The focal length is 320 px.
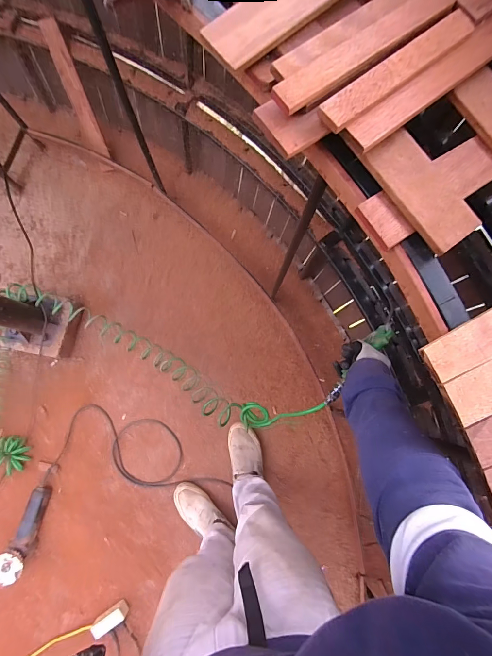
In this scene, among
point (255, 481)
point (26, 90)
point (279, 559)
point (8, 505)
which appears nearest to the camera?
point (279, 559)

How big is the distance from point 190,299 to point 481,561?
1.116m

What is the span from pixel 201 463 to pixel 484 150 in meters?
1.110

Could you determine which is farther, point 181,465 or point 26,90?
point 26,90

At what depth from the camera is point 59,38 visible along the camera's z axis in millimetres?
1030

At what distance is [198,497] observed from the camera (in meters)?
1.061

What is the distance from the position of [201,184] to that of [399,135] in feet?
3.316

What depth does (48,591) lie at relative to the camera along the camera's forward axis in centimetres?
105.9

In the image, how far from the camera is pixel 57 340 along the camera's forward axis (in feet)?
3.612

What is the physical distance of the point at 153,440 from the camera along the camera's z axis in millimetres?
1141

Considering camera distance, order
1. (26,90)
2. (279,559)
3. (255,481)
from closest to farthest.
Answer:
(279,559), (255,481), (26,90)

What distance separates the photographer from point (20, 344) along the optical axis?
1.082 m

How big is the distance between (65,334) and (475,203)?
1.243 metres

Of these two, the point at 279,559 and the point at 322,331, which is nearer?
the point at 279,559

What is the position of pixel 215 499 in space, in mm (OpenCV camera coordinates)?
(-104, 603, 1102)

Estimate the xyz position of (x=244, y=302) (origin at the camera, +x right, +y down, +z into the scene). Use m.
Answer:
(-0.004, -0.092, 1.223)

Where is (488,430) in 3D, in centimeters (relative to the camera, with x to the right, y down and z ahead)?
(27.2, 11.5, 35.0)

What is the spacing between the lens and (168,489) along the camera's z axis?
111.7cm

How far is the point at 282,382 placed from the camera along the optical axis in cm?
118.8

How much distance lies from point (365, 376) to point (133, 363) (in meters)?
0.884

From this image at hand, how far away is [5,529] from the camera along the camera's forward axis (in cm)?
109.8

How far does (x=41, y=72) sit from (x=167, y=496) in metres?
1.546

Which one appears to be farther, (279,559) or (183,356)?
(183,356)
